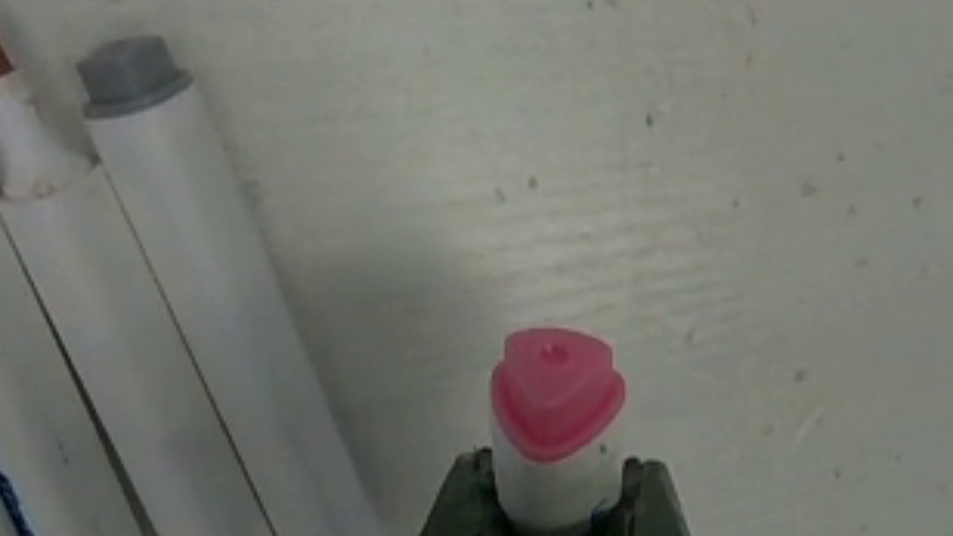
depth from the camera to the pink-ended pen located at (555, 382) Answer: roughly 111 mm
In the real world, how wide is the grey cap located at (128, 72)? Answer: roughly 10 mm
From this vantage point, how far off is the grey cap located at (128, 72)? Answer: roughly 135 mm
